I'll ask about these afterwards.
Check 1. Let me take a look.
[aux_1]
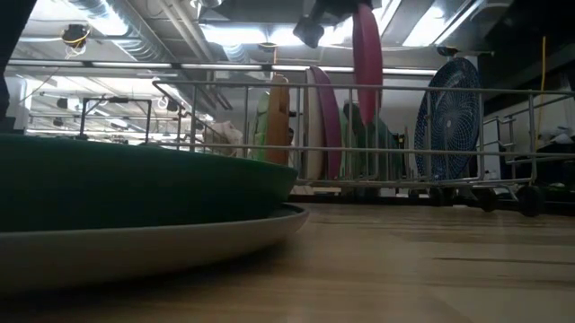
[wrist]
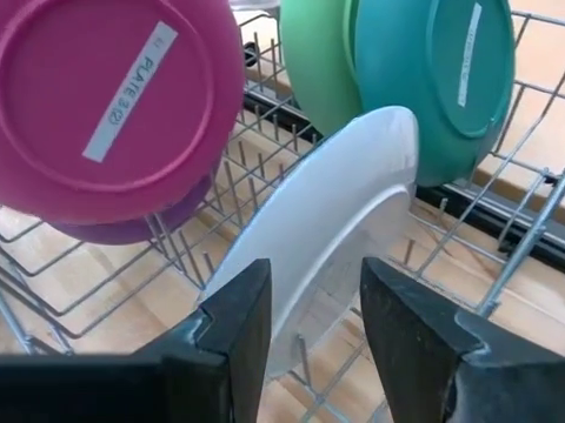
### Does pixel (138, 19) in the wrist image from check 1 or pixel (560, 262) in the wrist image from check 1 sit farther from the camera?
Probably pixel (560, 262) in the wrist image from check 1.

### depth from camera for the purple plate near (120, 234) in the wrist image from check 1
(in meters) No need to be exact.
It's 0.33 m away.

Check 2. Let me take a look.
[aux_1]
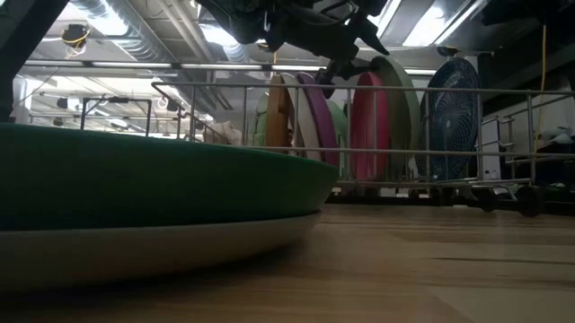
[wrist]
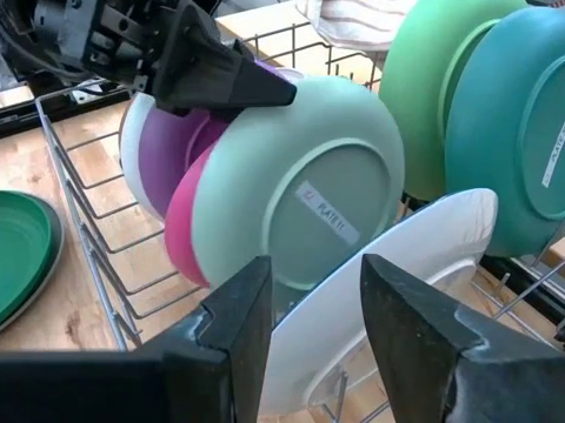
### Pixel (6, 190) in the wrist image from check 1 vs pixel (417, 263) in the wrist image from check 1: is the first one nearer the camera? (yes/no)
Yes

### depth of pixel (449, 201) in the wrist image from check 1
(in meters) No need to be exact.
Maybe 0.44 m.

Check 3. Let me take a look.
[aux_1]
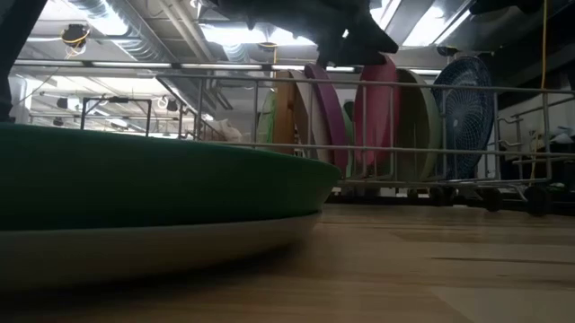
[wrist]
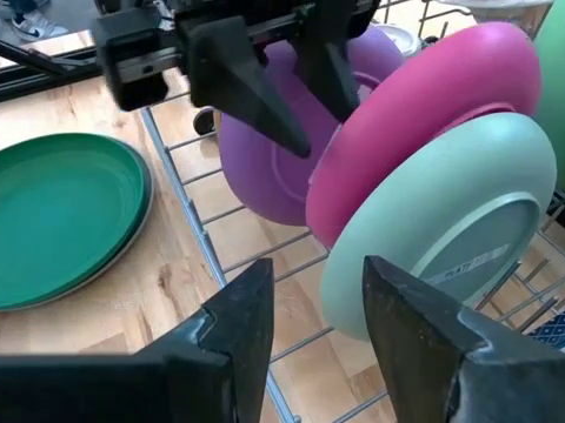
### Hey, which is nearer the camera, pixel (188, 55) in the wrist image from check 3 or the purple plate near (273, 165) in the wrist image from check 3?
Pixel (188, 55) in the wrist image from check 3 is closer.

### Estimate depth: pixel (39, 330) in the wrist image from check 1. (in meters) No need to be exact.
It's roughly 0.39 m from the lens.

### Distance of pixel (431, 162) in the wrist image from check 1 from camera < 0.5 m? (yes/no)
Yes

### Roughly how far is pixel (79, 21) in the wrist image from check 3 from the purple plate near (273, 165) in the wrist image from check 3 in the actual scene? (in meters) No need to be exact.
Somewhere around 2.92 m.

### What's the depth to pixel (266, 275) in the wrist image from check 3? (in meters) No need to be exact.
Approximately 0.09 m.

